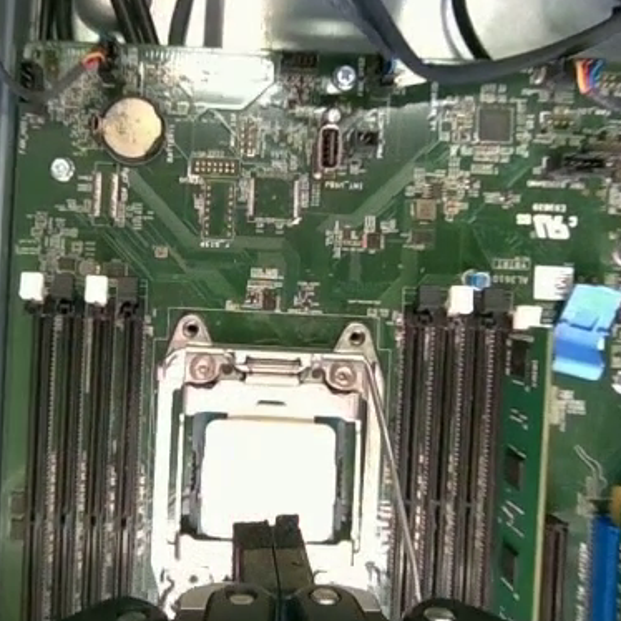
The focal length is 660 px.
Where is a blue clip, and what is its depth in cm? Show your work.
Pixel: (590, 314)
Opposite edges: (572, 376), (596, 286)
Size in the image = sqrt((596 - 572)**2 + (376 - 286)**2) = 93 px
True size ~ 3.0 cm
Depth = focal length * true size / size in the image = 660 * 3.0 / 93 = 21.3 cm
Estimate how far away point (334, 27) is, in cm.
23.7
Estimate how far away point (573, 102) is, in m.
0.223
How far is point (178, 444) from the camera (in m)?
0.215
